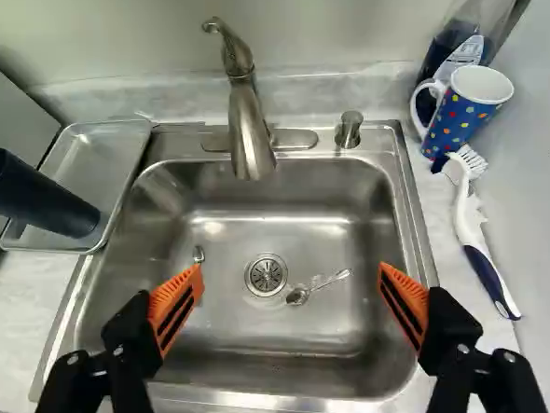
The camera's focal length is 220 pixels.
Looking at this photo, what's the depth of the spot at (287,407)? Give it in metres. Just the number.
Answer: 0.283
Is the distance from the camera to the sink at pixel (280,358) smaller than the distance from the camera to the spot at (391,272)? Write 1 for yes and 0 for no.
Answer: 0
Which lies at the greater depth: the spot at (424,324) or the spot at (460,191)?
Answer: spot at (460,191)
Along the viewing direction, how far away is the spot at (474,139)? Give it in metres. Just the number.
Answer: 0.394
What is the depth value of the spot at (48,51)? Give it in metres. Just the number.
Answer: 0.475
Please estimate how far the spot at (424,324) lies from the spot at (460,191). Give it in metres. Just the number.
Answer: 0.369
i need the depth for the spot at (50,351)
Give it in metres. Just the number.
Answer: 0.357
